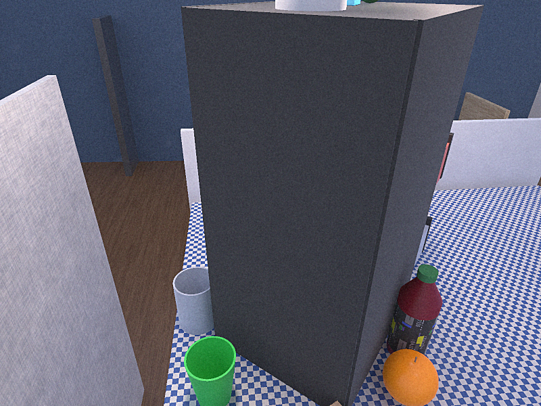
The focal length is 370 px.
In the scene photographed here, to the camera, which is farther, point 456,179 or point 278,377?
point 456,179

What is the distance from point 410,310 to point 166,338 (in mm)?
1474

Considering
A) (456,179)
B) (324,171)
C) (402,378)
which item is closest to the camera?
(324,171)

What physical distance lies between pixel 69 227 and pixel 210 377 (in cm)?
56.7

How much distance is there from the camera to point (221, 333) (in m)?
0.662

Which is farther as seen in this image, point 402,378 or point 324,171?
point 402,378

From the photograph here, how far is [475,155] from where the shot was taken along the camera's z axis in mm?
1154

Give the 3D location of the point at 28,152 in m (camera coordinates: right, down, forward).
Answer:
(-0.498, -0.104, 0.760)

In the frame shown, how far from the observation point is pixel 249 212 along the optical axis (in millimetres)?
483

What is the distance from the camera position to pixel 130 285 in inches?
82.14

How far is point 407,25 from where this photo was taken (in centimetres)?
28.6

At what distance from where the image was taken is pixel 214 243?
21.90 inches

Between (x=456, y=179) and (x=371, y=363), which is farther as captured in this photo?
(x=456, y=179)

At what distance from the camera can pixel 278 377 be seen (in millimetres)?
615

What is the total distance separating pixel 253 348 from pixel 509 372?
0.441 metres

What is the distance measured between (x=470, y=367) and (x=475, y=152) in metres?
0.736

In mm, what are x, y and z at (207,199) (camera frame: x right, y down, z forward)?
(-88, -4, 521)

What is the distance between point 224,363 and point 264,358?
0.069 metres

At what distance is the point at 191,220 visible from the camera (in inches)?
40.30

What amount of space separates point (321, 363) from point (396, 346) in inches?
7.19

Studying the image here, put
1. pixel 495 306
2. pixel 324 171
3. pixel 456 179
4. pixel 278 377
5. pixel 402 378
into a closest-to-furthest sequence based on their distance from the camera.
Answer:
1. pixel 324 171
2. pixel 402 378
3. pixel 278 377
4. pixel 495 306
5. pixel 456 179

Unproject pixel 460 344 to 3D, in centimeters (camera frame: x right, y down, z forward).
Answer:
(35.1, 26.0, 68.0)

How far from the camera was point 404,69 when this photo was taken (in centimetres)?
30.1
